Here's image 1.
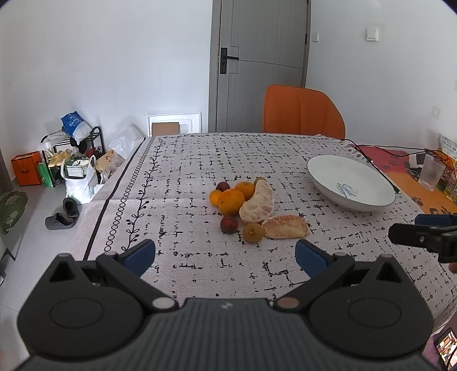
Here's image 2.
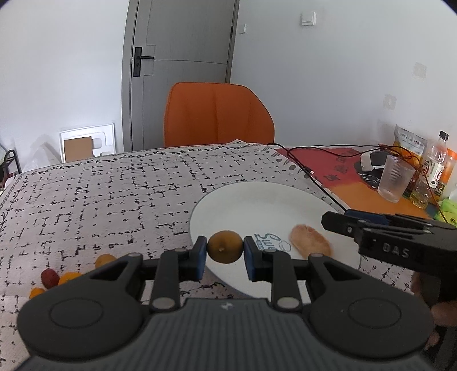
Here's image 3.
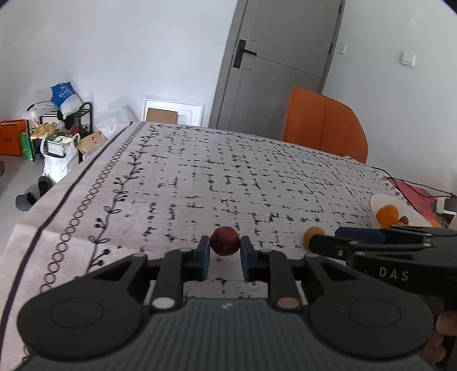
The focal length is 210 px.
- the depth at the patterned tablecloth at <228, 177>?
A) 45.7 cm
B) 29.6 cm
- B
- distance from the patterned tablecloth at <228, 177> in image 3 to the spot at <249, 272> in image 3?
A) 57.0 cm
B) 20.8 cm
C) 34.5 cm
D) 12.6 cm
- B
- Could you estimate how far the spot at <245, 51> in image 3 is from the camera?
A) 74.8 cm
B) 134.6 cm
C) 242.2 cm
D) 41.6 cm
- B
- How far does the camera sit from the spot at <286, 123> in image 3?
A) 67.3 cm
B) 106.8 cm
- A
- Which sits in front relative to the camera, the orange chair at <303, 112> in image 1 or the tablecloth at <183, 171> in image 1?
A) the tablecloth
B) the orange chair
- A
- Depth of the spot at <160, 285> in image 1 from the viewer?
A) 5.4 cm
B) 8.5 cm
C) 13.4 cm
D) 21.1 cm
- D
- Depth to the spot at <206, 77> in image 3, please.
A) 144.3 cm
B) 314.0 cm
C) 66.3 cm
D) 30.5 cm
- A
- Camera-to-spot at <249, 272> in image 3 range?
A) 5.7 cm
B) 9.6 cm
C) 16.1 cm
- B
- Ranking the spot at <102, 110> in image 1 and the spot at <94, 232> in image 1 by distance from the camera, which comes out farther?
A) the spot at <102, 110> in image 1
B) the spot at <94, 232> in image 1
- A
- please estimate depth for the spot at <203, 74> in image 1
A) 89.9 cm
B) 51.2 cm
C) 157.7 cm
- C
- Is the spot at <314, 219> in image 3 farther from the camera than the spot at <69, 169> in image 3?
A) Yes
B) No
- B
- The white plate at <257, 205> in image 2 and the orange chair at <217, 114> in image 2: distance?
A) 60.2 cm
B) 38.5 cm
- A
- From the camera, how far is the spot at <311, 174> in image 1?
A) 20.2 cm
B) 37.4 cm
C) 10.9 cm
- B
